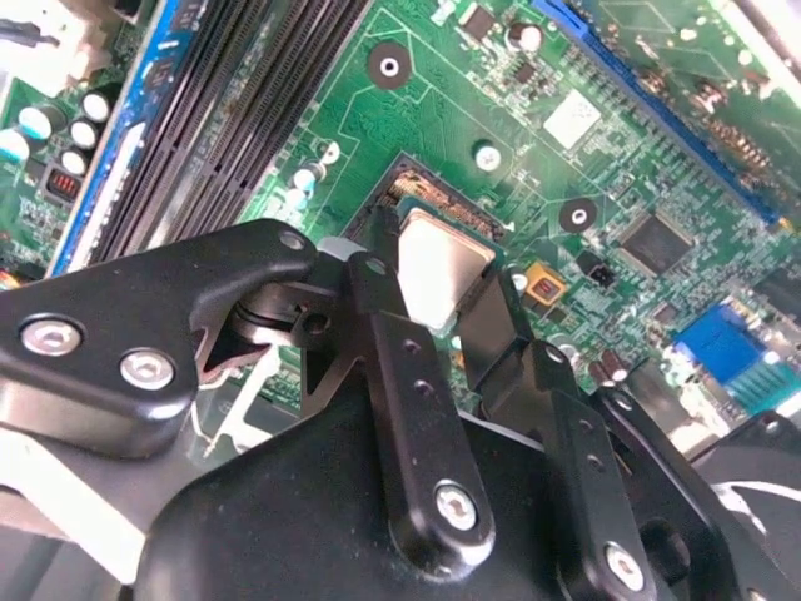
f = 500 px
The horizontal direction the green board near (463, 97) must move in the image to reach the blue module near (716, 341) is right.
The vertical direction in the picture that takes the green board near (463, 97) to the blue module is down.
